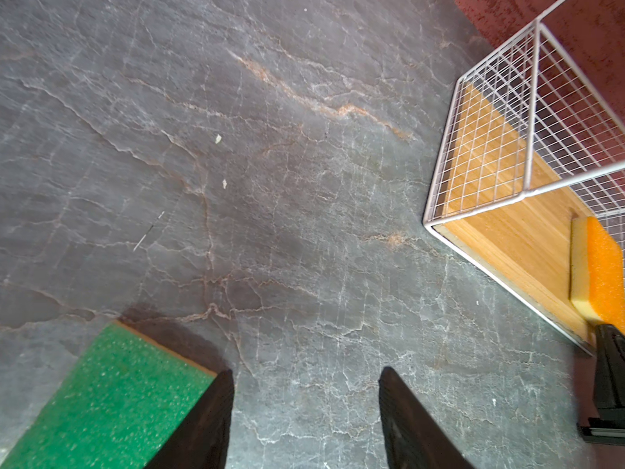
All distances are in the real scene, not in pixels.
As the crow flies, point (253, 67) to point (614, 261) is 46 centimeters.
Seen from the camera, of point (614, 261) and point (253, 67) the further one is point (614, 261).
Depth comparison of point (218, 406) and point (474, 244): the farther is point (474, 244).
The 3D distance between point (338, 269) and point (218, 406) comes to 13 centimeters.
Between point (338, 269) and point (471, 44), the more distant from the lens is point (471, 44).
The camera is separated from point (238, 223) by 17 centimeters.
